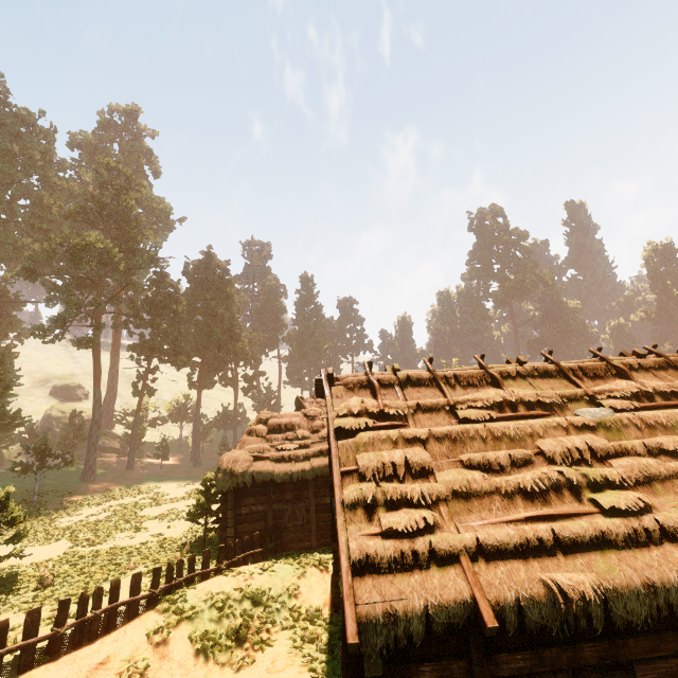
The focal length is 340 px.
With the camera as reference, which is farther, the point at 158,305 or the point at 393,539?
the point at 158,305

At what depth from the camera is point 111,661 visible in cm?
862

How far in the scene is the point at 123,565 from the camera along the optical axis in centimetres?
1396

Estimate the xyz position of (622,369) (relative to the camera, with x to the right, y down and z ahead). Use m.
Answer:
(8.65, 0.92, 10.35)

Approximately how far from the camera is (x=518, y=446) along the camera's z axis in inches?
320

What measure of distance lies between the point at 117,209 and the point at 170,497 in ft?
106

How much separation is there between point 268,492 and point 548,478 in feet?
40.8

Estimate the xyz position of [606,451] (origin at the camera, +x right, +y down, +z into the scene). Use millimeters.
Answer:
(6211, 2620, 7871)

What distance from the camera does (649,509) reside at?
670 cm

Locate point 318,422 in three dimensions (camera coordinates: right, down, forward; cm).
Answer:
(-112, 452, 1842)

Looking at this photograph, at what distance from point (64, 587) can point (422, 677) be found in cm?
1368

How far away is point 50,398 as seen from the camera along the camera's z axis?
63.7 meters

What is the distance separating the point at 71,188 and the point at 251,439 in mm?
50408

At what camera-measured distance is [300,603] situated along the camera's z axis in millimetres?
12047

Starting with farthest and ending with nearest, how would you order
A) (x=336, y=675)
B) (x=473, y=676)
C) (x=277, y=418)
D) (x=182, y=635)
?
(x=277, y=418) → (x=182, y=635) → (x=336, y=675) → (x=473, y=676)

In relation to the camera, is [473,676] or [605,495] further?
[605,495]

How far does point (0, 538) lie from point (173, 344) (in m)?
25.5

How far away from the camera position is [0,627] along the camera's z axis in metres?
7.66

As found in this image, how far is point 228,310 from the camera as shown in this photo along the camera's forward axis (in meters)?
48.9

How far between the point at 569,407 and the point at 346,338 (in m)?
68.0

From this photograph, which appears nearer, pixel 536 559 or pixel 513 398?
pixel 536 559

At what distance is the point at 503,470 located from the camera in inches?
299

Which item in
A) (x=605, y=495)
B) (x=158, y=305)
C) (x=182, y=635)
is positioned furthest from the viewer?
(x=158, y=305)
